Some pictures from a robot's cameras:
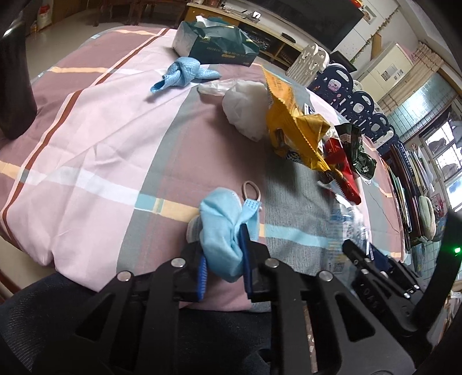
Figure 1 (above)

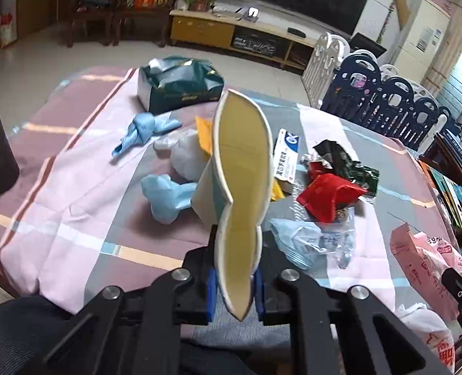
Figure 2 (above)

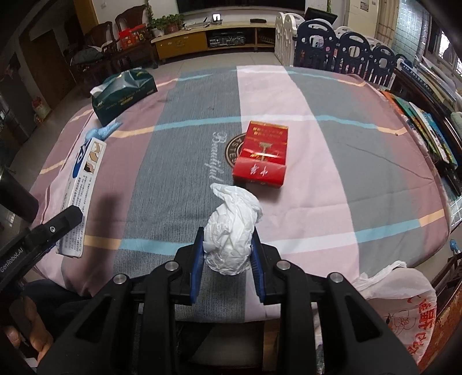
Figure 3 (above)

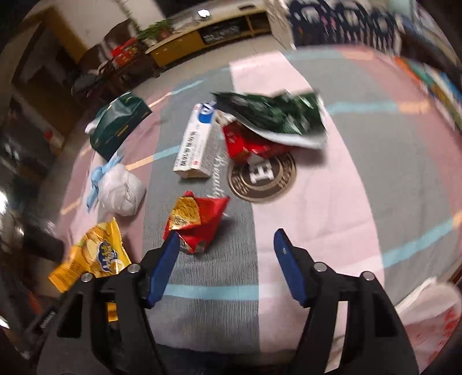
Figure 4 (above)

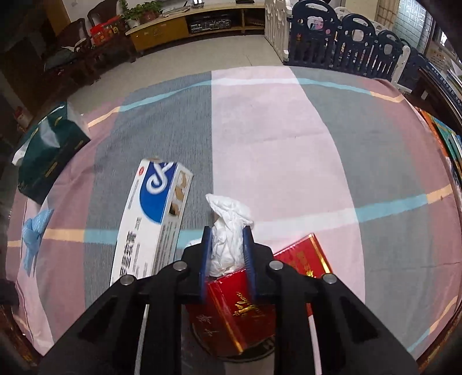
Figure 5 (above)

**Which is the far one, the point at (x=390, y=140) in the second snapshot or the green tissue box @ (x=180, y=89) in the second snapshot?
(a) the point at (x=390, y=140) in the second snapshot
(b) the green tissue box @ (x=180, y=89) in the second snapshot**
(a)

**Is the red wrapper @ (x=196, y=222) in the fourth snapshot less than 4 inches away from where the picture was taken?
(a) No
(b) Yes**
(a)

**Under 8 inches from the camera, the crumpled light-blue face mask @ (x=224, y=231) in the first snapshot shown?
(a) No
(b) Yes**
(b)

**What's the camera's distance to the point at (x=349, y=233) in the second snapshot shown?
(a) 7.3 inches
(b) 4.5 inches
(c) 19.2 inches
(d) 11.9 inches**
(d)

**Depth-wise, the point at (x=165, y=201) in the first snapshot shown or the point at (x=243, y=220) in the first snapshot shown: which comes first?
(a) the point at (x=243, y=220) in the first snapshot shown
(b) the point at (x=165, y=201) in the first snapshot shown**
(a)

